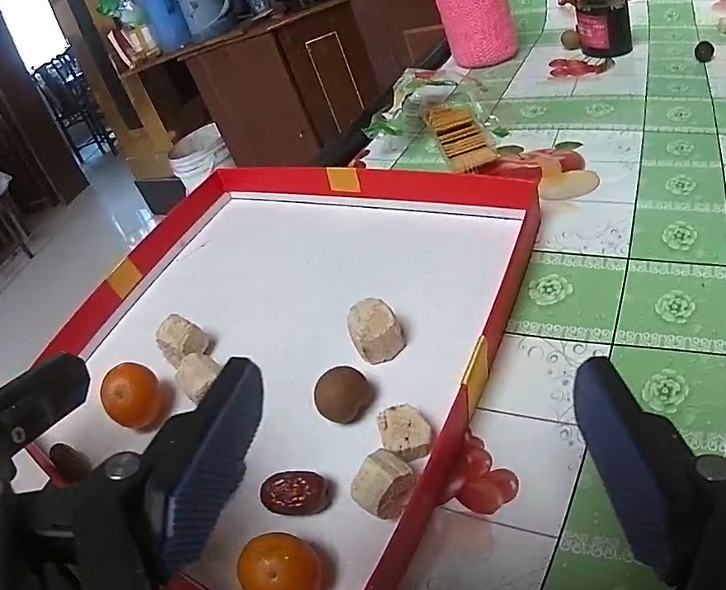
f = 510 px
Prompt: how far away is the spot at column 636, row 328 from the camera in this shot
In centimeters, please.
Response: 21.2 centimeters

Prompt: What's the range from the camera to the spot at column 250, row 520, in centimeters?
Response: 20.3 centimeters

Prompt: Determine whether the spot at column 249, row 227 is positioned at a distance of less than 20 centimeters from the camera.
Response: no

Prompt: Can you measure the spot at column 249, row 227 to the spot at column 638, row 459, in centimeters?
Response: 33.3 centimeters

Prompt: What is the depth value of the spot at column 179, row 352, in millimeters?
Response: 265 millimeters

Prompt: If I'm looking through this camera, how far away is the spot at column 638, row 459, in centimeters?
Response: 7.5 centimeters

